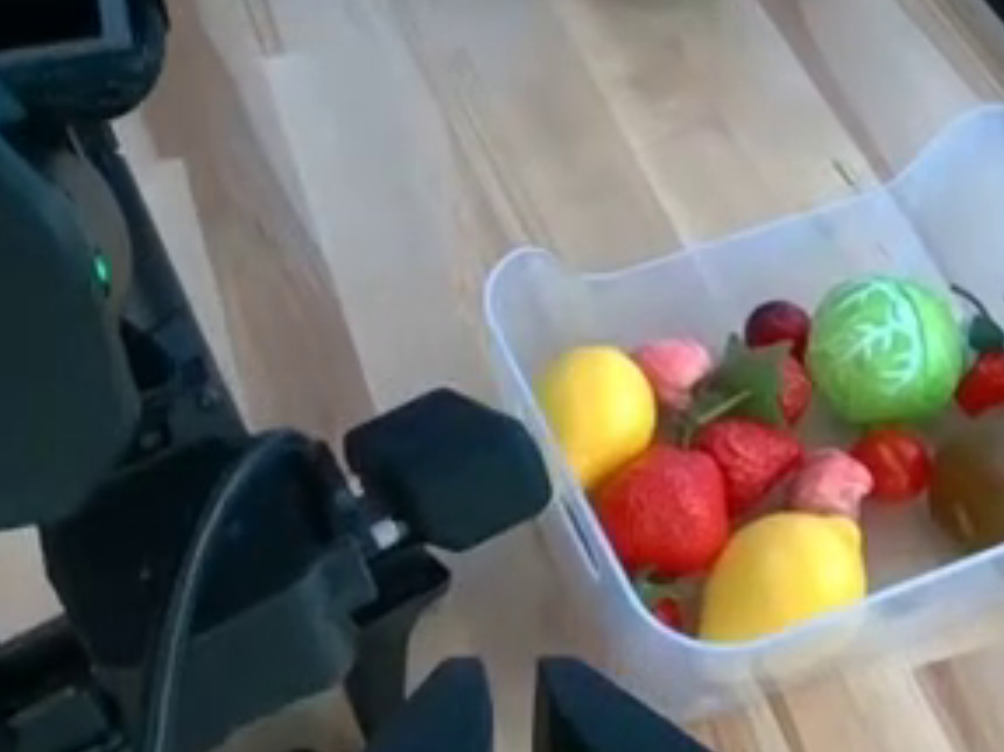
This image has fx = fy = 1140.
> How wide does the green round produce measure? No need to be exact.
5 cm
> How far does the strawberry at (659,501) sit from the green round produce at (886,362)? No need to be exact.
9 cm
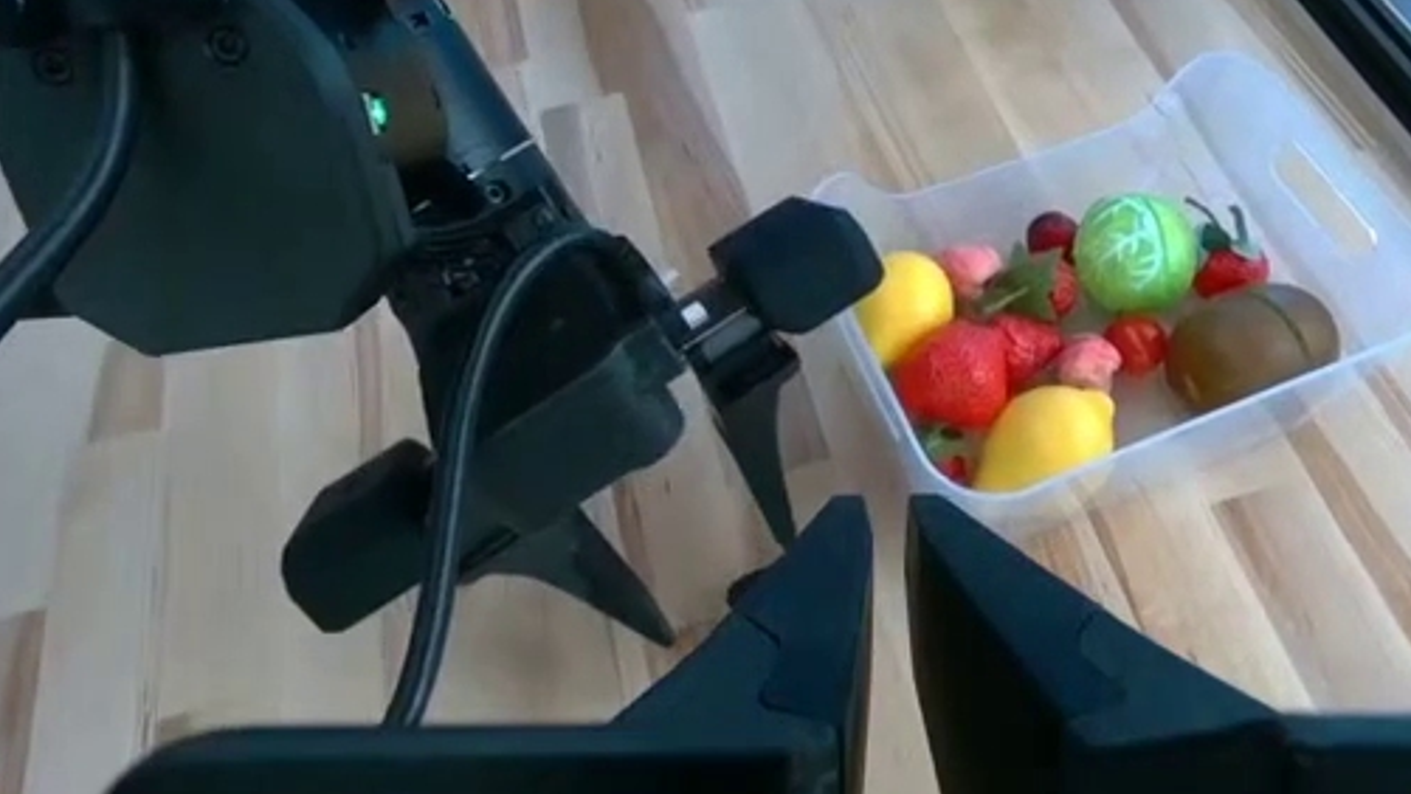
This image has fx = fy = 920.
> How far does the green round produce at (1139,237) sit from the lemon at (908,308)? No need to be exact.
10 cm
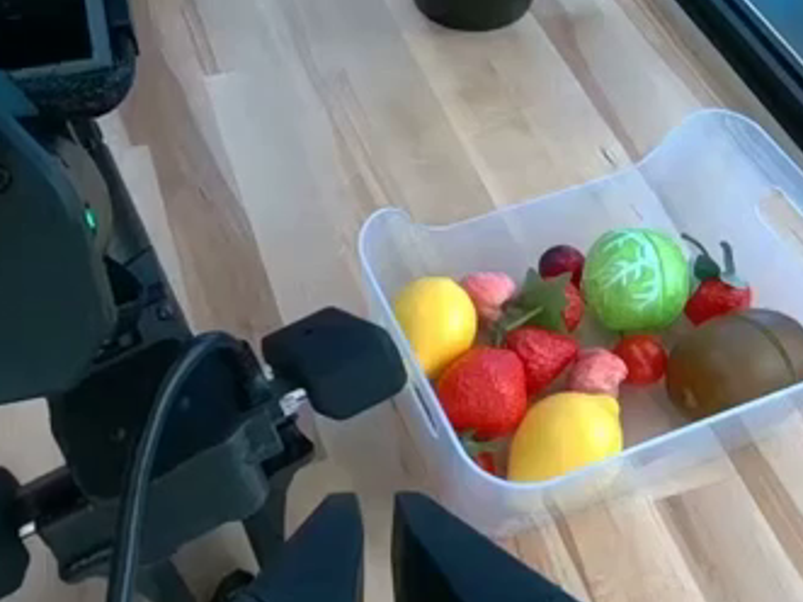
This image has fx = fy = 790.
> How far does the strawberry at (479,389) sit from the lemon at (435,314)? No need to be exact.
4 cm
